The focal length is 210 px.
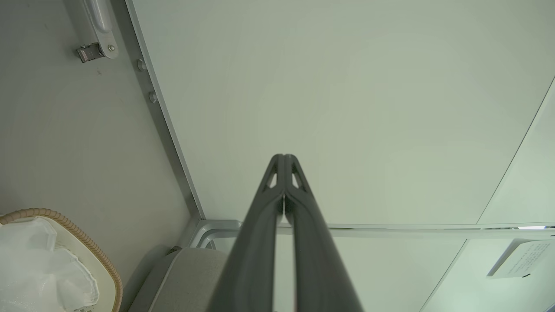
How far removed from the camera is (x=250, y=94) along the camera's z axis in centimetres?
58.2

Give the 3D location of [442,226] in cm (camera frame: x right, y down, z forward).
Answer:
(60.2, 28.3, 76.2)

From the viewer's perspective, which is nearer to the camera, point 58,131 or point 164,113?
point 58,131

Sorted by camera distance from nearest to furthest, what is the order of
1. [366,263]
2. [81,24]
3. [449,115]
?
[81,24] < [449,115] < [366,263]

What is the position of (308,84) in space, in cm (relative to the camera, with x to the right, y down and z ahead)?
(7.9, -16.8, 55.0)

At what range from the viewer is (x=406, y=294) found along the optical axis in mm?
1014

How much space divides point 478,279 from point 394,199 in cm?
68.7

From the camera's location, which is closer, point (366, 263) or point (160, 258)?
point (160, 258)

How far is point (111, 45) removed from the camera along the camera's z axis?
440mm

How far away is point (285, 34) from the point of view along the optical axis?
19.49 inches

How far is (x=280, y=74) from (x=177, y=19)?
0.910 ft

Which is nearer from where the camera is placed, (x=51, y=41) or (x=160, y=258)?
(x=51, y=41)

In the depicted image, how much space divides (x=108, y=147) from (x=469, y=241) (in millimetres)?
1228

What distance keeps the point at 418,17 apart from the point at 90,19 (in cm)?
66.5

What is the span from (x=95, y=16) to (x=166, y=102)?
0.837ft

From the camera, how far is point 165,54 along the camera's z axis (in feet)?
1.78

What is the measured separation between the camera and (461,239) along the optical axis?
0.78 m

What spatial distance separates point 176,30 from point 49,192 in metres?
0.43

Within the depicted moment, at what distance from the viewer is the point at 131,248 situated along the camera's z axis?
1.867 ft

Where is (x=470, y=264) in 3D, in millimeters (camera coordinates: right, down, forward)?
(809, 482, 854)

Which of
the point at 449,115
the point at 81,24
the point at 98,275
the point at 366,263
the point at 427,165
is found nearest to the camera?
the point at 98,275

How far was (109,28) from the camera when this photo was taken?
0.43 metres

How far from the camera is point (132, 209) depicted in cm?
57.8
